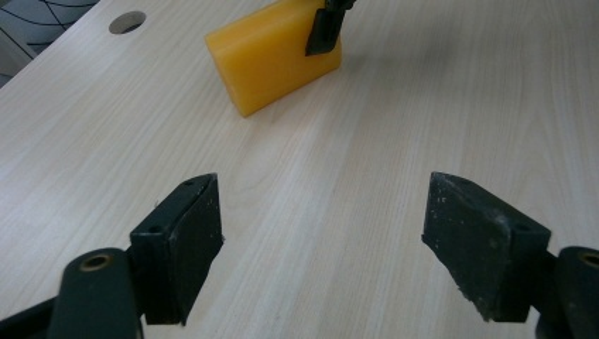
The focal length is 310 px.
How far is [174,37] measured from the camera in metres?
0.363

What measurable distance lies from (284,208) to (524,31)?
11.43 inches

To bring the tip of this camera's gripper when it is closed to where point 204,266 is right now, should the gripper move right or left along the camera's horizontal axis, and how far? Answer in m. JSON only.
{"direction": "left", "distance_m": 0.036}

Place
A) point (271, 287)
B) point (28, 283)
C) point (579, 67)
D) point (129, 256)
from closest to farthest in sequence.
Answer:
point (129, 256) < point (271, 287) < point (28, 283) < point (579, 67)

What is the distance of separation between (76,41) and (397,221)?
1.434 feet

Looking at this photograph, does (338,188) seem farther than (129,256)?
Yes

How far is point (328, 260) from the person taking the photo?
0.659 feet

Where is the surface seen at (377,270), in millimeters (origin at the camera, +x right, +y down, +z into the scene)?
(49, 64, 194)

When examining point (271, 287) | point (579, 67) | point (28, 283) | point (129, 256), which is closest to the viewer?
point (129, 256)

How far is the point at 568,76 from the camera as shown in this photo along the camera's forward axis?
0.851ft

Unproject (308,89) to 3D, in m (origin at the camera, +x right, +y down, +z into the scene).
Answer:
(0.008, -0.075, 0.288)

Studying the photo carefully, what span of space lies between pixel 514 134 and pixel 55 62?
0.486 meters

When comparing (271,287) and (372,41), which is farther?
(372,41)

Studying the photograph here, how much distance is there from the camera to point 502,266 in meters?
0.068

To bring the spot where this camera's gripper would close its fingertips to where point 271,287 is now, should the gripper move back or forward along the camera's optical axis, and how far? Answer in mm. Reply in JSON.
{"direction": "forward", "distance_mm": 83}

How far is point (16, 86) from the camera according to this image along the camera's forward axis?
13.64 inches

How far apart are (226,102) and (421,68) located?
186mm

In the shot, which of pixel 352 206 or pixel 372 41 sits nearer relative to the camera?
pixel 352 206

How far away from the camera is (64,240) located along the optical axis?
0.232 meters

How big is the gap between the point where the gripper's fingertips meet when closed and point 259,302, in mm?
115

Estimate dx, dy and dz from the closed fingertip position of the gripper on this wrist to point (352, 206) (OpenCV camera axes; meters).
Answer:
(0.028, 0.019, 0.106)

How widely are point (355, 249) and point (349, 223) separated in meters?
0.018

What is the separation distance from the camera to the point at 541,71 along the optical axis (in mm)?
266

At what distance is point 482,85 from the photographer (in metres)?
0.266

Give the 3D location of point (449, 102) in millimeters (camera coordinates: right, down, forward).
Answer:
(128, -57, 260)

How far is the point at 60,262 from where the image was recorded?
0.223 m

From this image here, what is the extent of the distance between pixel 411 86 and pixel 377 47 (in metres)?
0.064
